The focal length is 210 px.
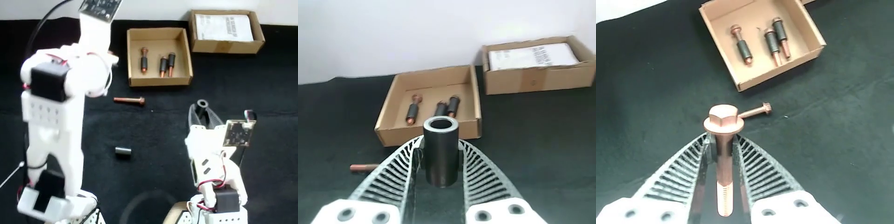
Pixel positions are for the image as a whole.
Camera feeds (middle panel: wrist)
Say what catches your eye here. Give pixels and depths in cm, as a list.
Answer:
- held sleeve (441, 156): 11.5 cm

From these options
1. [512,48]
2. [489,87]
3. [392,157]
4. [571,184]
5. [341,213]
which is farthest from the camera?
[512,48]

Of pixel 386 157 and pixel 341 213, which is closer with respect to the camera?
pixel 341 213

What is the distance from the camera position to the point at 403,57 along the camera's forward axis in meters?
0.481

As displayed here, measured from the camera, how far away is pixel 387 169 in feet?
0.330

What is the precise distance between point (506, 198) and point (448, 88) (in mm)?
358

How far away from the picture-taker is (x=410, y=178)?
0.096 metres

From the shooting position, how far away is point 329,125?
1.313 ft

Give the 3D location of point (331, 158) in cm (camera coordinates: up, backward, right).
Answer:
(-7.9, -33.7, -18.0)

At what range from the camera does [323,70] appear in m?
0.512

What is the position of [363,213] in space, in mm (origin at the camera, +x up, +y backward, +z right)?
(-36, -73, -28)

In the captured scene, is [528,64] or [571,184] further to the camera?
[528,64]

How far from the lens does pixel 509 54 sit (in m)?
0.431

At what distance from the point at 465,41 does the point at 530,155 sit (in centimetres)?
27.3

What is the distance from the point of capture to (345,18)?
0.433 metres

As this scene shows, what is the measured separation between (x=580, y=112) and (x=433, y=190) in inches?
10.08

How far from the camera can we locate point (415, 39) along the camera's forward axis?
0.454 metres

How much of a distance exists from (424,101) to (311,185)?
224 mm
